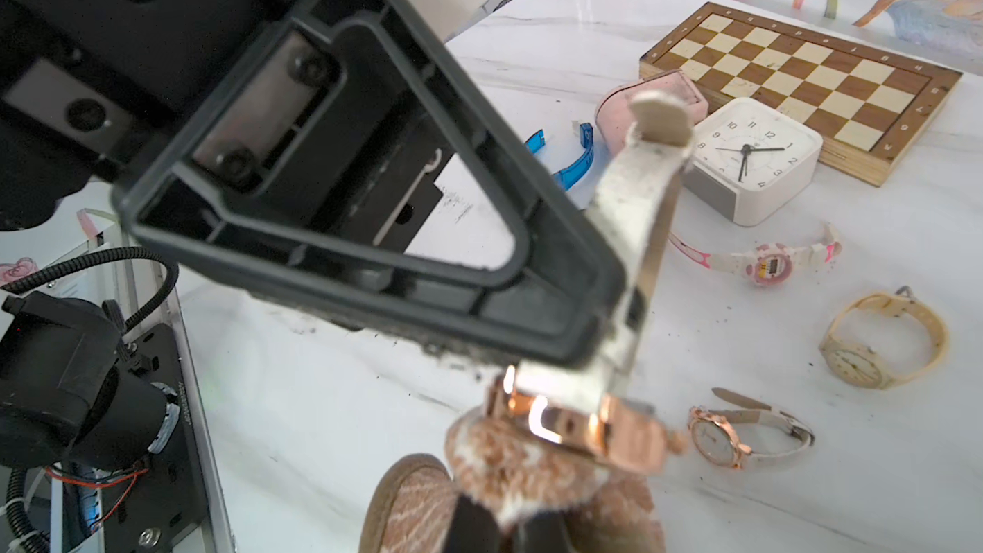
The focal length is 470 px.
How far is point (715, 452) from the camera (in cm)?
29.1
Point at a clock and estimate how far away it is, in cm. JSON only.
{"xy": [754, 151], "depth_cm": 38.6}
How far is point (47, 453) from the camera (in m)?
0.296
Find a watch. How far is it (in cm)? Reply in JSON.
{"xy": [851, 359], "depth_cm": 29.9}
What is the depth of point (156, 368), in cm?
43.2
